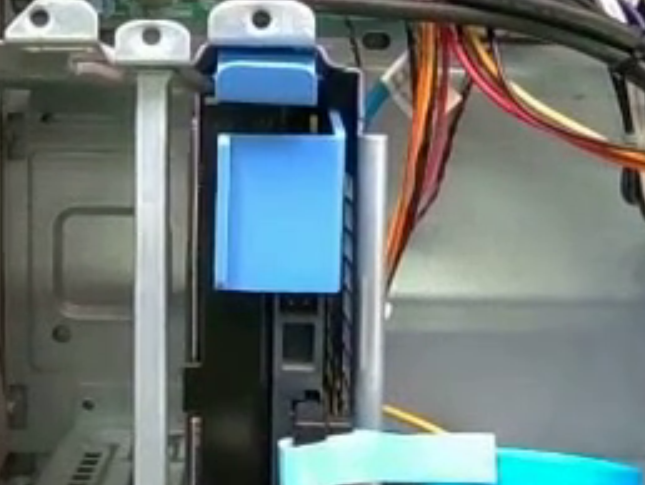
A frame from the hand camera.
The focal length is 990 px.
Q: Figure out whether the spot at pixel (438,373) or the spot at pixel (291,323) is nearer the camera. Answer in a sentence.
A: It looks like the spot at pixel (291,323) is nearer.
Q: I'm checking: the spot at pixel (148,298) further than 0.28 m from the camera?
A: nope
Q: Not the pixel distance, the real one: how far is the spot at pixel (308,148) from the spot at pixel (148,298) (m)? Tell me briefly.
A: About 0.037 m.
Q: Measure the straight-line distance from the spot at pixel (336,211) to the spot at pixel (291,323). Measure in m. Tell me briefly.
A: Somewhere around 0.021 m.
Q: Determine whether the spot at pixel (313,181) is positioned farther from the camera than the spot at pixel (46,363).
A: nope
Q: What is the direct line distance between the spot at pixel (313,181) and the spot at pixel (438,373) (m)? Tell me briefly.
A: Straight line: 0.177 m.
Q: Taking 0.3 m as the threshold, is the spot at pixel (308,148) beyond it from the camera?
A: nope
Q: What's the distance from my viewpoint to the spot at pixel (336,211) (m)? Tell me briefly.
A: About 0.164 m from the camera.
